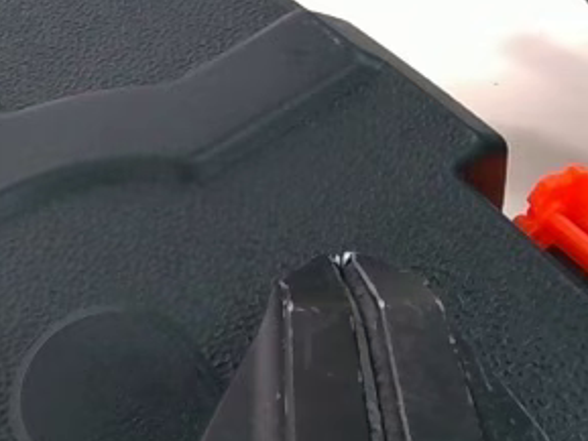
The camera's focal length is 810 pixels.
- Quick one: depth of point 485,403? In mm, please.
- The range from the camera to point 485,403 is 71 millimetres.
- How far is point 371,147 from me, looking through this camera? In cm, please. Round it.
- Point 371,147 appears at a camera distance of 12 centimetres.
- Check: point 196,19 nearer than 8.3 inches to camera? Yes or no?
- yes
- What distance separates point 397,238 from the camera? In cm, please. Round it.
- Point 397,238 is at a depth of 11 centimetres.
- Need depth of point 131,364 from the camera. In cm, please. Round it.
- The range from the camera to point 131,364 is 10 centimetres.
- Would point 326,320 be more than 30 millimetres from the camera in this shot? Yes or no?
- yes
